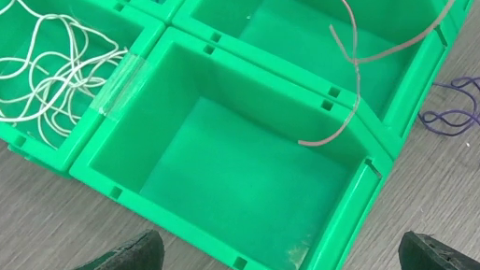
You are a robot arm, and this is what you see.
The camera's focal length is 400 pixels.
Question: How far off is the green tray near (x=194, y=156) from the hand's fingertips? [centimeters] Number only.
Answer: 20.5

